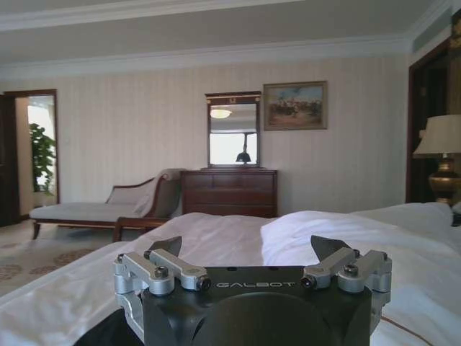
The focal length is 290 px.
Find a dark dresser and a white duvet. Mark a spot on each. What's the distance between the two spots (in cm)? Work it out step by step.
Dark dresser: at (215, 191), depth ≈ 325.0 cm
White duvet: at (423, 250), depth ≈ 46.6 cm
Difference across the image ≈ 50.2 cm
Depth difference = 325.0 − 46.6 = 278.4 cm
Distance = √(difference across the image² + depth difference²) = √(50.2² + 278.4²) = 282.9 cm
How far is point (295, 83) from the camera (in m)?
3.47
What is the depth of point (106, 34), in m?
3.17
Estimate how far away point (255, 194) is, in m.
3.17
